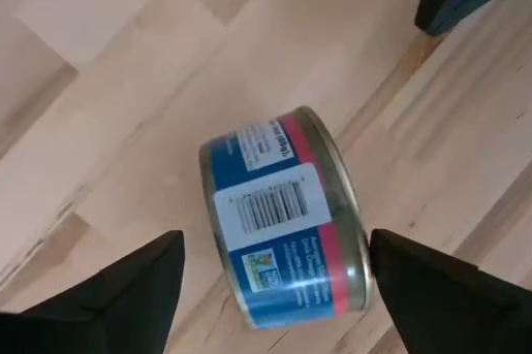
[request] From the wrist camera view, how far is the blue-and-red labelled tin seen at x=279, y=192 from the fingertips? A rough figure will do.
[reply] 2 cm
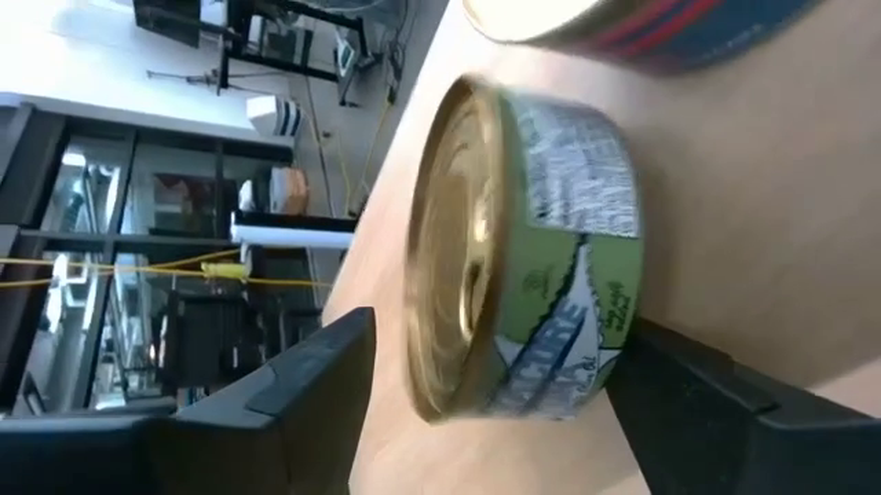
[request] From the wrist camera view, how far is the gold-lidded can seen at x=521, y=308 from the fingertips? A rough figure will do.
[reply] 3 cm
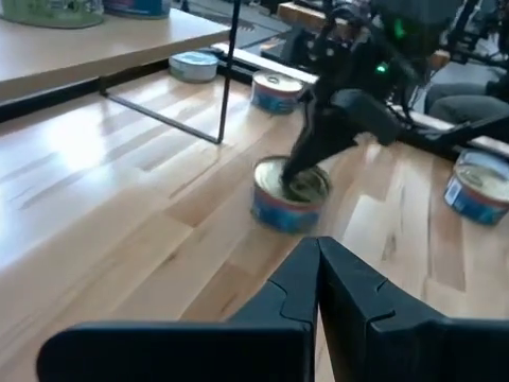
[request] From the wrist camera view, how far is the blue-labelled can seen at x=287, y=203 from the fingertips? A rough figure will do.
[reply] 23 cm
